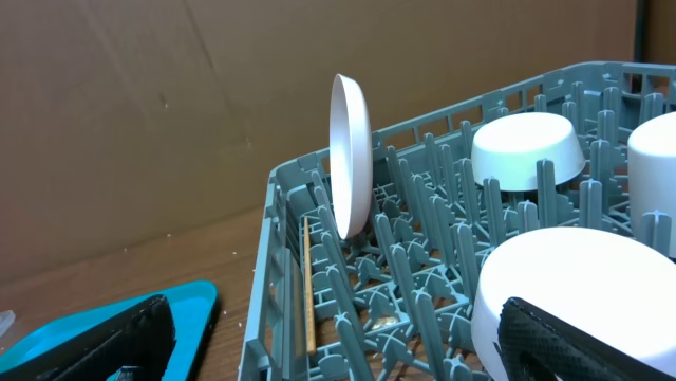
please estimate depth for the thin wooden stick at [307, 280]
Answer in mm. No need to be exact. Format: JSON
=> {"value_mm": 369}
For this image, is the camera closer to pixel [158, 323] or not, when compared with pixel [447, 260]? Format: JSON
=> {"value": true}
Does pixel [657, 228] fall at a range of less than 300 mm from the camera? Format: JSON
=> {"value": true}
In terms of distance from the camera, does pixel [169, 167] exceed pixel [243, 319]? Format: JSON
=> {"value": true}
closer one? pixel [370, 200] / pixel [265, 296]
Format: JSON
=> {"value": "pixel [265, 296]"}
